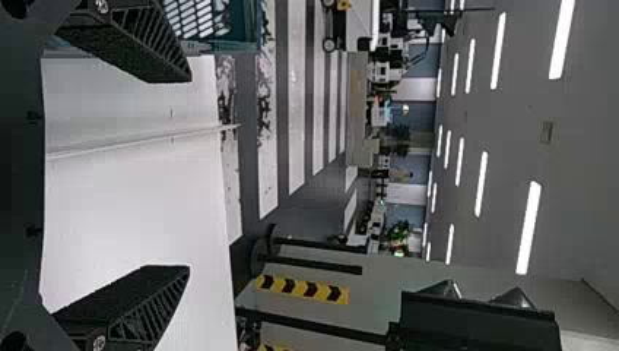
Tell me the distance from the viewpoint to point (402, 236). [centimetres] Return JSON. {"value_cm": 1092.2}
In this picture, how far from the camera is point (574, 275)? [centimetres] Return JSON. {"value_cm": 281.2}
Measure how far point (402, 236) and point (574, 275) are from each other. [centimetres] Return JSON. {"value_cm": 824.4}
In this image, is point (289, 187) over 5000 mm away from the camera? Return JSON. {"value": false}
